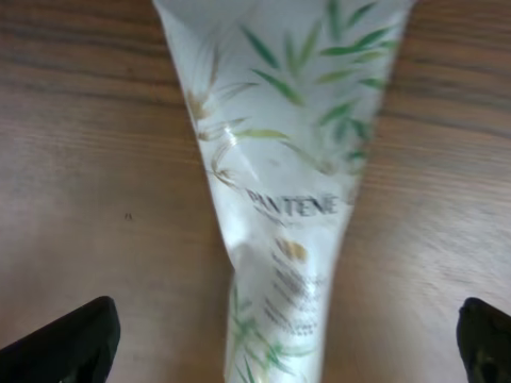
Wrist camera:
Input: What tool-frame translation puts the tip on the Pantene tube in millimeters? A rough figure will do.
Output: right 0; up 63; forward 51
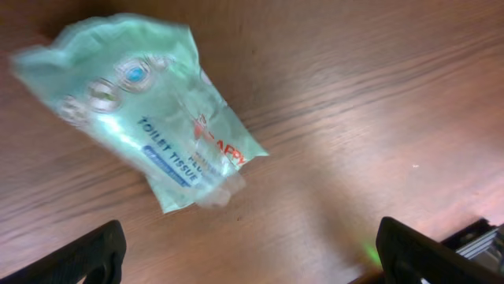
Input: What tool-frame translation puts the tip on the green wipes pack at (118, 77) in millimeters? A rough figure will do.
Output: left 55; up 50; forward 37
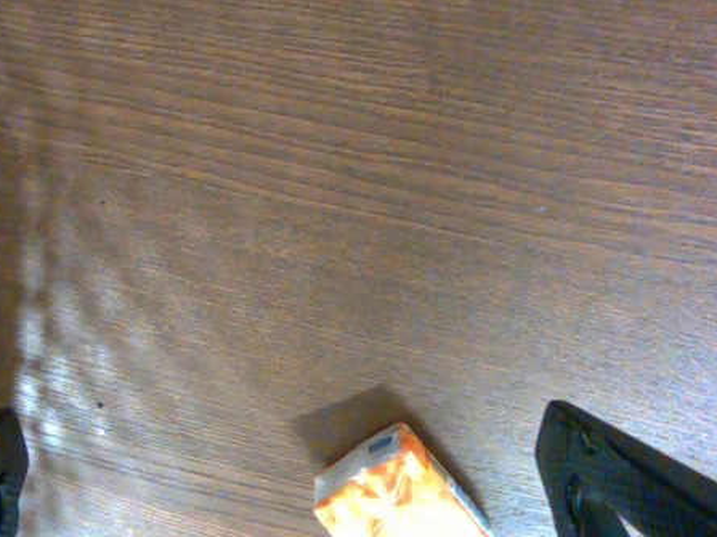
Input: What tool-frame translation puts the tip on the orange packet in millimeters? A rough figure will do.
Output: right 45; down 116; forward 80
